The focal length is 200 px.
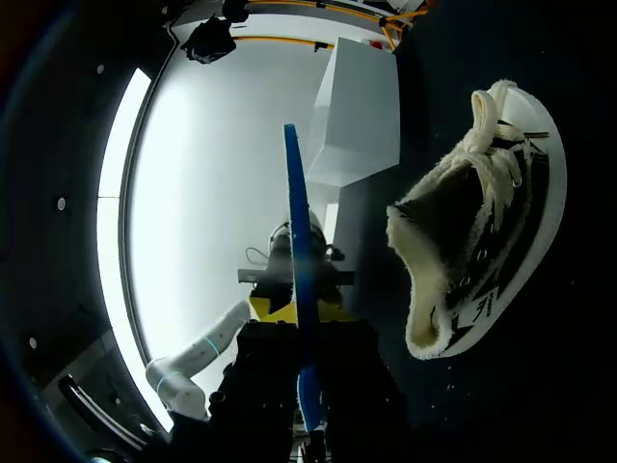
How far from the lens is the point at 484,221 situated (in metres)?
0.079

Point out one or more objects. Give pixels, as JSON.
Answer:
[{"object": "insole", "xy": [298, 241]}]

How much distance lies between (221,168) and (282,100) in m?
0.765

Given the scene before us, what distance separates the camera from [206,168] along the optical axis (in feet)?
4.826

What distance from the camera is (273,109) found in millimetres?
1464

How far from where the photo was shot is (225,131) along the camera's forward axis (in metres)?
1.444

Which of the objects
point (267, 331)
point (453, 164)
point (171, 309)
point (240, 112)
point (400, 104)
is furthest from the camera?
point (171, 309)

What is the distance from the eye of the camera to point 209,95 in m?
1.369

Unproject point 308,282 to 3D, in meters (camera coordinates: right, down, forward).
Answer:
(-0.001, 0.024, 0.090)

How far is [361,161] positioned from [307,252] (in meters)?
0.325

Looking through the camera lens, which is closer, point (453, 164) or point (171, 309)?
point (453, 164)

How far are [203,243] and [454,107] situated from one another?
5.792 ft

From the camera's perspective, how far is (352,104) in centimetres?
30.8

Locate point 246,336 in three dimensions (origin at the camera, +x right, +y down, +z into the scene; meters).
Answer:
(-0.025, 0.042, 0.070)

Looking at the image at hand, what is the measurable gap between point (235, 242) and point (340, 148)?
4.743 ft

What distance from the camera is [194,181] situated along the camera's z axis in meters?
1.471

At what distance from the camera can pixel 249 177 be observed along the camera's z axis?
5.013ft

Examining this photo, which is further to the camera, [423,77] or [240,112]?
[240,112]
